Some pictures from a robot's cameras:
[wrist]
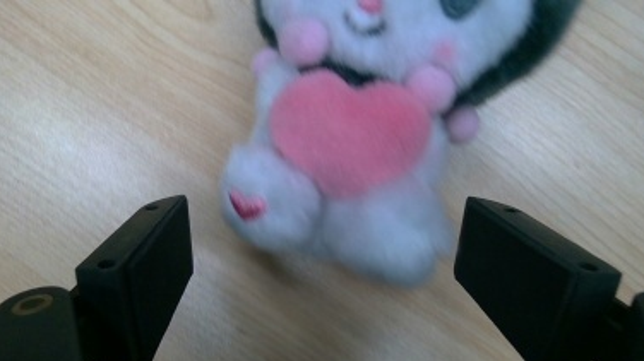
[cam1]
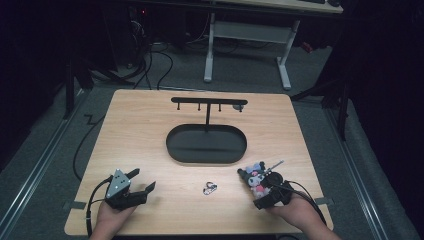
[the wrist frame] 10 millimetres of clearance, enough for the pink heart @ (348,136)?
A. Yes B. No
B. No

